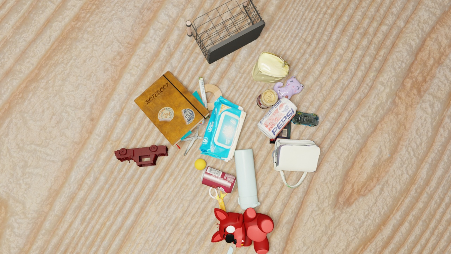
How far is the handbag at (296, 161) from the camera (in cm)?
114.6
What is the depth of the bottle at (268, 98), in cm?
112.0
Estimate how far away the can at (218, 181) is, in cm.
111.0
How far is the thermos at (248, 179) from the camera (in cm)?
112.3
